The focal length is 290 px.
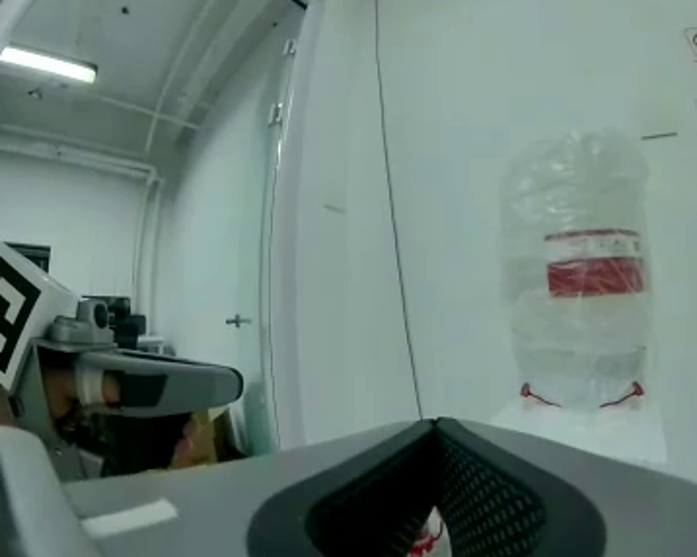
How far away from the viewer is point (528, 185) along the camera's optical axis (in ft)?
1.328

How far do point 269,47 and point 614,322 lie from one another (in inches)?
122.40

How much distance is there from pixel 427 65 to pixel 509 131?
0.471m

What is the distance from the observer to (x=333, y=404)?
999 mm

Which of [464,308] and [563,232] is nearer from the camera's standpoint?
[563,232]

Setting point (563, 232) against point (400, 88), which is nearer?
point (563, 232)

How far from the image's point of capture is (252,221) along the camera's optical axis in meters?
1.839

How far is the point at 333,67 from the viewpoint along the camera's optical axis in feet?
3.767

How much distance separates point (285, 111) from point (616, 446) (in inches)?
50.14

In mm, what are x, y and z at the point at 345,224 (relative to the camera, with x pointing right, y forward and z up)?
(-15, 1121, 201)

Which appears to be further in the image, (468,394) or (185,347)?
(185,347)

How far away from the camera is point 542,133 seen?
59.2cm

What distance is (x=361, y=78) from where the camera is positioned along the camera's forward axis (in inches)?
45.73

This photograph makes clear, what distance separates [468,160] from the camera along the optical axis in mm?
757

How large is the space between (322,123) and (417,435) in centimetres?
120.4

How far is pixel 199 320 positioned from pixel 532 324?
2.605 meters

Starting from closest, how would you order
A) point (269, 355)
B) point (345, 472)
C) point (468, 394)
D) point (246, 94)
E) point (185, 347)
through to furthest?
point (345, 472), point (468, 394), point (269, 355), point (246, 94), point (185, 347)

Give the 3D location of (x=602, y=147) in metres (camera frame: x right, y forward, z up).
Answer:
(0.345, 0.289, 0.194)

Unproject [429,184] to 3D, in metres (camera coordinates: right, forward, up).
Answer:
(0.237, 0.854, 0.294)

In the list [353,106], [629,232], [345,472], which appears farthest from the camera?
[353,106]

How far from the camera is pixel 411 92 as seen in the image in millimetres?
941

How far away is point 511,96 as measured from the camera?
2.165 ft

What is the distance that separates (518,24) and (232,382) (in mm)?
1137
